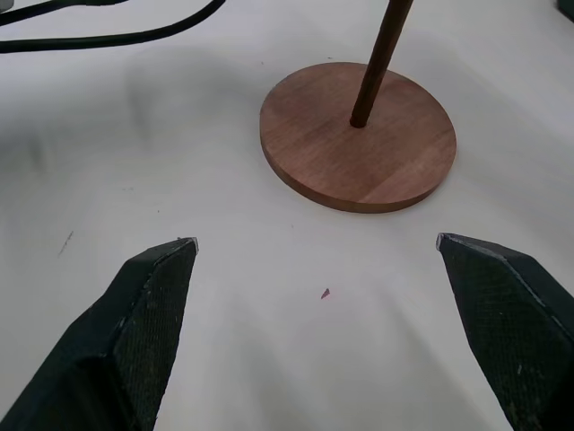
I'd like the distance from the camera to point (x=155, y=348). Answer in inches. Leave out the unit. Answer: 2.9
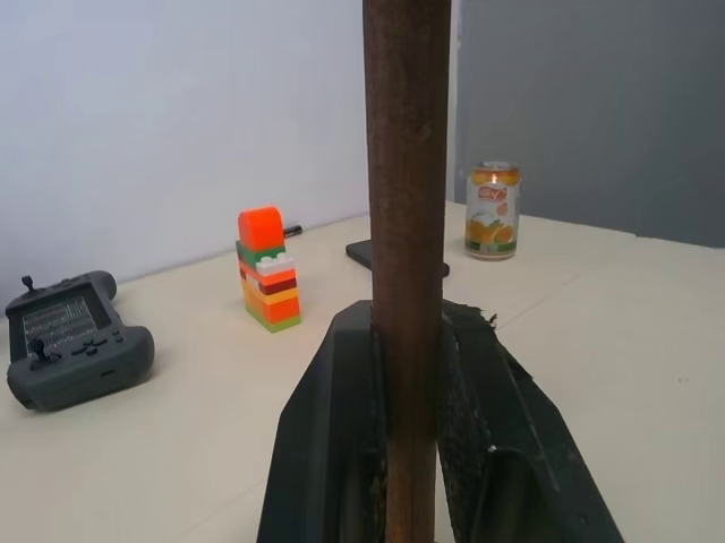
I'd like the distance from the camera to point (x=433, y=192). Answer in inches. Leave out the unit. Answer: 2.9
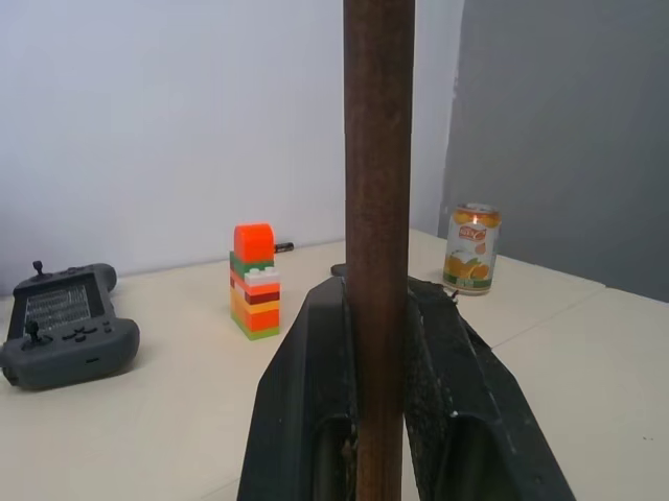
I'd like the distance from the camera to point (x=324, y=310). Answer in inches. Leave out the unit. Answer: 3.1
